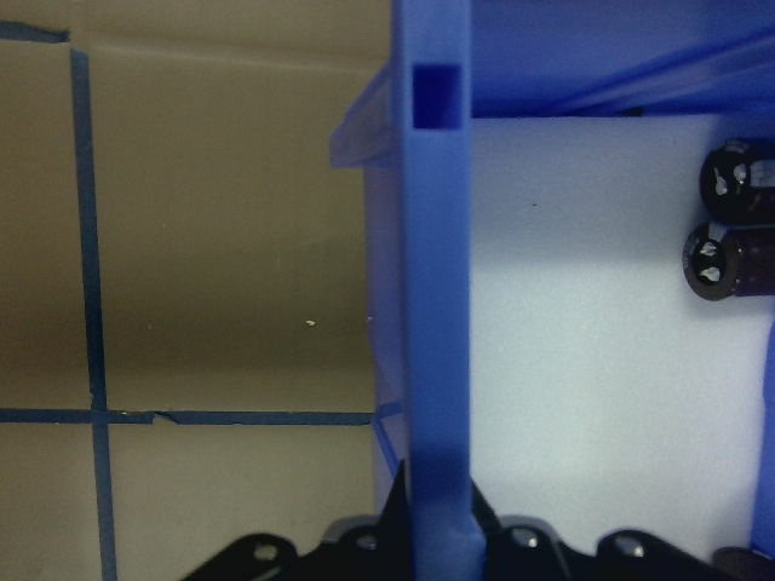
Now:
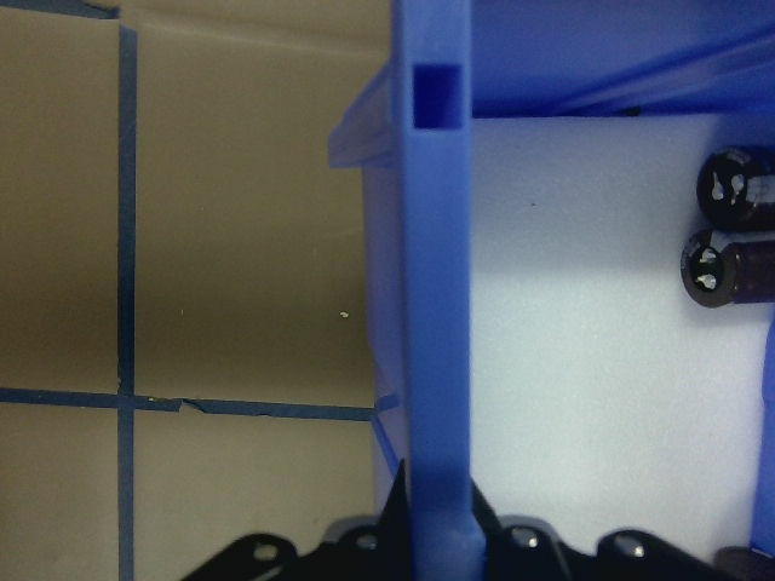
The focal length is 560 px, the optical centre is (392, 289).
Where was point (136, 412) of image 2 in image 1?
[110, 426]
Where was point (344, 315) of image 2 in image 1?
[310, 323]
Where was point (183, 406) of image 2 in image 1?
[156, 418]
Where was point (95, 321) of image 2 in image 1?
[63, 339]
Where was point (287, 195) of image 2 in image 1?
[248, 208]
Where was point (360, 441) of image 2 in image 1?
[335, 445]
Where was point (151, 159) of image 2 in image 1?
[110, 178]
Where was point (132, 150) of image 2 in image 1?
[90, 170]
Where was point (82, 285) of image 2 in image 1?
[49, 304]
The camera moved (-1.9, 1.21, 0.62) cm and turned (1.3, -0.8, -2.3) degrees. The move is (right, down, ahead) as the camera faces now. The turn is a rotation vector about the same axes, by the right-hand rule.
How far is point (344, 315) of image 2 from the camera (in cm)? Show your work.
In image 1: (310, 323)
Lens distortion: small
Corrected for the turn = (310, 323) rotated by (-1.3, 0.8, 2.3) degrees = (316, 333)
Parallax in x = 316 - 344 = -28 px
Pixels from centre = 316 - 392 = -76 px
Depth = (focal length * move right - pixels from centre * move ahead) / parallax = (560 * (-1.9) - (-76) * 0.62) / (-28) = (-1064 - (-47.12)) / (-28) = -1016.88 / (-28) = 36.3 cm
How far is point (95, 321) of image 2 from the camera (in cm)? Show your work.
In image 1: (63, 339)
Lens distortion: small
Corrected for the turn = (63, 339) rotated by (-1.3, 0.8, 2.3) degrees = (71, 338)
Parallax in x = 71 - 95 = -24 px
Pixels from centre = 71 - 392 = -321 px
Depth = (focal length * move right - pixels from centre * move ahead) / parallax = (560 * (-1.9) - (-321) * 0.62) / (-24) = (-1064 - (-199.02)) / (-24) = -864.98 / (-24) = 36.0 cm
